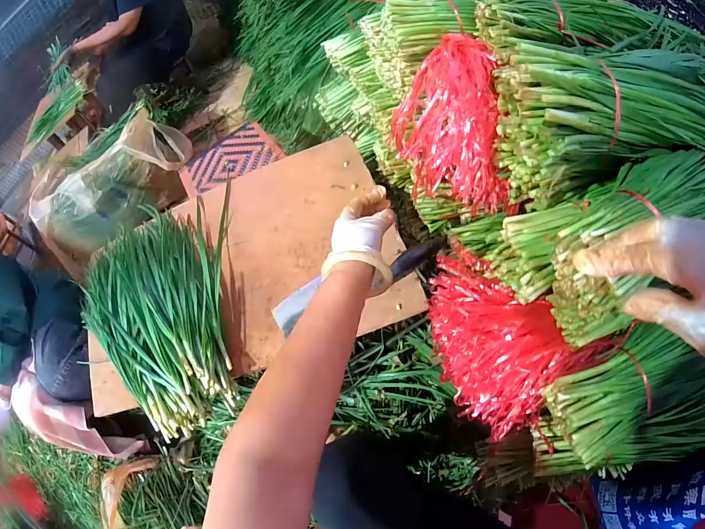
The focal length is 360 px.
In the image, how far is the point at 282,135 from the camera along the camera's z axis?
4.264 ft

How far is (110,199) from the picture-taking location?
101.8 cm

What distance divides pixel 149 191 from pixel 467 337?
45.69 inches

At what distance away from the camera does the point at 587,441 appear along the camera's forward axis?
0.271 metres

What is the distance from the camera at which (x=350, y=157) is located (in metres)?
0.662

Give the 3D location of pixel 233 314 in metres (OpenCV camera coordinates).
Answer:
(-0.198, 0.081, 0.562)

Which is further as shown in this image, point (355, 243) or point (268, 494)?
point (355, 243)

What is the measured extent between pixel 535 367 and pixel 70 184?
1.334 metres

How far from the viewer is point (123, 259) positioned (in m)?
0.607

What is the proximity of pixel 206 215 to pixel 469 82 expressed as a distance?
54.1 centimetres

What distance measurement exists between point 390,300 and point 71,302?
83.0 centimetres

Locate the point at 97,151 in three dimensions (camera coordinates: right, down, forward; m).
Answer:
(-1.029, -0.479, 1.118)

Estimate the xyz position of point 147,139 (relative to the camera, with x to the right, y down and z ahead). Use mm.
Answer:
(-714, -450, 1043)

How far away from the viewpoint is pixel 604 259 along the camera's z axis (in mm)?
178

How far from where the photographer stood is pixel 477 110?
34.8 cm

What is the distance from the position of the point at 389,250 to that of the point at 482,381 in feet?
0.848

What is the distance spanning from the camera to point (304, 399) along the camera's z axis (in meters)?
0.263

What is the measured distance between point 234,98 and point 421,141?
1356 mm

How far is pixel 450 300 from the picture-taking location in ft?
1.353
